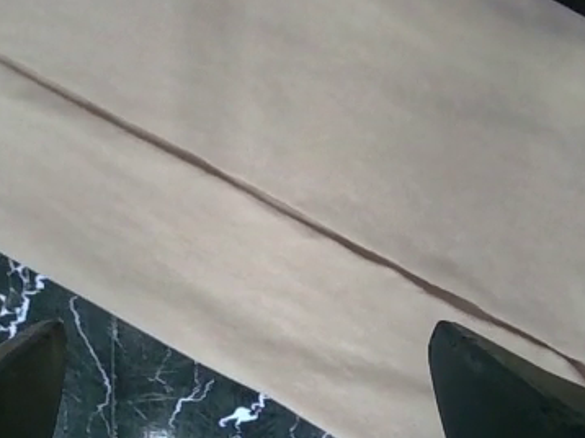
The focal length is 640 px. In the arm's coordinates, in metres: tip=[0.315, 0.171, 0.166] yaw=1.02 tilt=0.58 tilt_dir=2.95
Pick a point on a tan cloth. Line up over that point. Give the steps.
Tan cloth: pixel (205, 85)
Spot straight below the gripper: (325, 187)
Error right in the image ≈ -0.056 m
Error up in the image ≈ 0.045 m
Image right, in the arm's axes = (cos(yaw), sin(yaw)) = (cos(1.02), sin(1.02)) = (0.523, 0.852)
Image up, in the arm's axes = (-sin(yaw), cos(yaw)) = (-0.852, 0.523)
Move = error right · image right + error up · image up = -0.056 · (0.523, 0.852) + 0.045 · (-0.852, 0.523) = (-0.068, -0.024) m
Goal = tip + move = (0.315, 0.171) + (-0.068, -0.024) = (0.247, 0.147) m
Distance to move = √((-0.068)² + (-0.024)²) = 0.072 m
Already lined up (within 0.02 m)? 0.072 ≥ 0.02, so no
